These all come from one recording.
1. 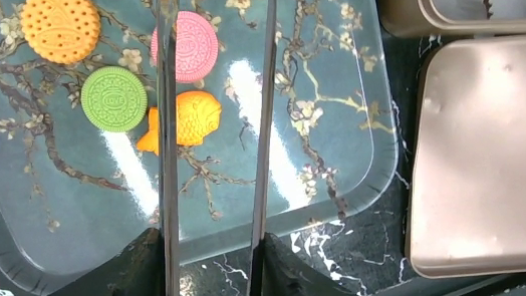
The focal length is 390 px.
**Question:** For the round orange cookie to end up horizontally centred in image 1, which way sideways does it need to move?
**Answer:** Right

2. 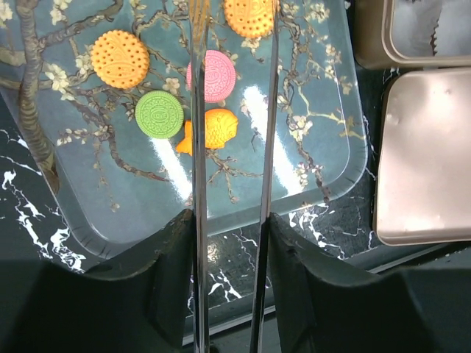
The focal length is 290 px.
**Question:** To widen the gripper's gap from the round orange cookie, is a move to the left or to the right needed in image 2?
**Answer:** Right

